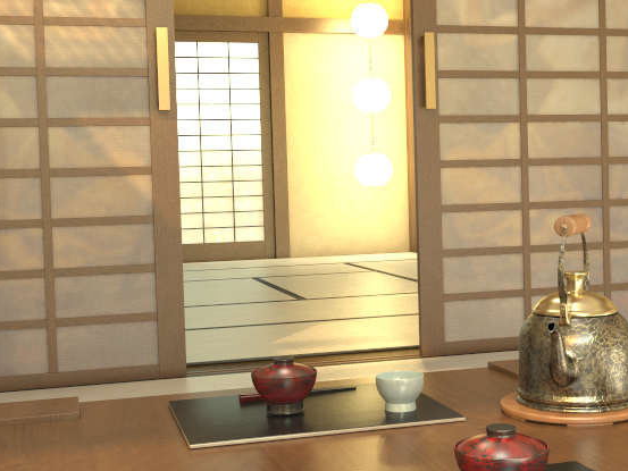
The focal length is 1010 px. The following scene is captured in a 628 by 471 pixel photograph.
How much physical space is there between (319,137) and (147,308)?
6464mm

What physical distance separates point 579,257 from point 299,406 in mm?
2908

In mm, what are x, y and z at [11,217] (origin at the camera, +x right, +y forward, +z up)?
(-1071, 3657, 65)

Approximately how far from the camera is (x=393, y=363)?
3873mm

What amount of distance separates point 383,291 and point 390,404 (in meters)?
5.04

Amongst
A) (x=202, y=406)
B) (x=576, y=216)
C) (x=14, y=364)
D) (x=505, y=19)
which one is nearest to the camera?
(x=576, y=216)

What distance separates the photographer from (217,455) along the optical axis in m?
1.33

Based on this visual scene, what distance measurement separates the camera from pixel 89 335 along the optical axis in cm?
373

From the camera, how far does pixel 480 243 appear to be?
13.4ft

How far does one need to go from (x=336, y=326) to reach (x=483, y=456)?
13.0ft

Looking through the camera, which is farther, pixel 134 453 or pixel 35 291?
pixel 35 291

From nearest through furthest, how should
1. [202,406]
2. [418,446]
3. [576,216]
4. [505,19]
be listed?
[418,446] < [576,216] < [202,406] < [505,19]

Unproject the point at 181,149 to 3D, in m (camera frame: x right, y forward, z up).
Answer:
(-1.27, 9.78, 0.83)

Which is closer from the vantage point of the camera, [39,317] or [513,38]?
[39,317]

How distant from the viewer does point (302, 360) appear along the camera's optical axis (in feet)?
13.4

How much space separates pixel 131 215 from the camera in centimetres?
375

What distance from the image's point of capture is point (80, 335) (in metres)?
3.73

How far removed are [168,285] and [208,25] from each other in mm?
6338

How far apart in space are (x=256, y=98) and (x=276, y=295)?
3866 millimetres

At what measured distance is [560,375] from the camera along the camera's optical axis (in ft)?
4.58

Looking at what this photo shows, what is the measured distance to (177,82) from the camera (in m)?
9.75

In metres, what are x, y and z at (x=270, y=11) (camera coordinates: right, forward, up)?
(-0.42, 9.87, 2.19)

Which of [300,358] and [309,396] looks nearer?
[309,396]
